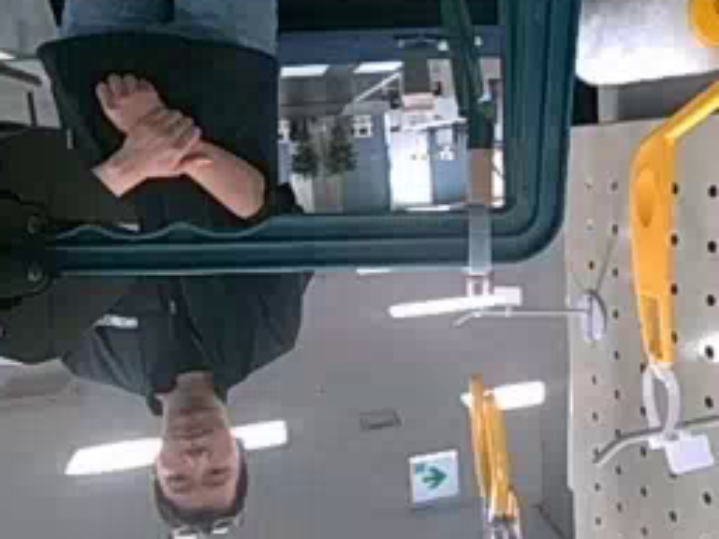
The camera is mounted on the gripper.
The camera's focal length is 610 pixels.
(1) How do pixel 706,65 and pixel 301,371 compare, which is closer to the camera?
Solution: pixel 706,65
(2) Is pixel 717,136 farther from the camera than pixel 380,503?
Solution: no
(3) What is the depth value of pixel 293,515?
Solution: 3.24 m
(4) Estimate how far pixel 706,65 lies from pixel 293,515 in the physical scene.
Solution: 3.36 m
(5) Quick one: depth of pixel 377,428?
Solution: 3.61 m
